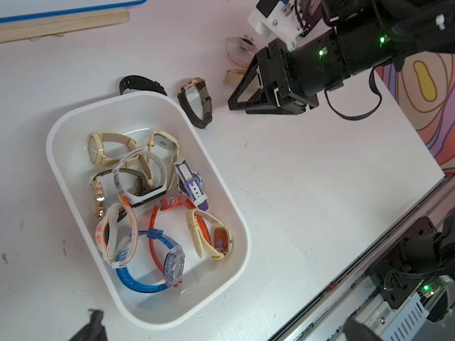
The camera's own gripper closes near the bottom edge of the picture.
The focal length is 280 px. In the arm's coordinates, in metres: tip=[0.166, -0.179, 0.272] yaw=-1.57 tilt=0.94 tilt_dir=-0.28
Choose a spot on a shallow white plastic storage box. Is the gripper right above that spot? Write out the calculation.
Shallow white plastic storage box: at (168, 318)
Spot straight below the gripper: (149, 323)
Offset right in the image ≈ 0.019 m
Offset up in the image ≈ 0.004 m
Image right, in the arm's axes = (cos(yaw), sin(yaw)) = (cos(-1.57), sin(-1.57)) = (0.001, -1.000)
Image up, in the arm's axes = (-sin(yaw), cos(yaw)) = (1.000, 0.001)
Move = offset right × image right + offset up × image up = 0.019 × (0.001, -1.000) + 0.004 × (1.000, 0.001) = (0.004, -0.019) m
Goal = tip + move = (0.166, -0.179) + (0.004, -0.019) = (0.170, -0.198) m
Length of the move = √(0.004² + (-0.019)²) = 0.019 m
Lined up (within 0.02 m)? 0.019 < 0.02, so yes
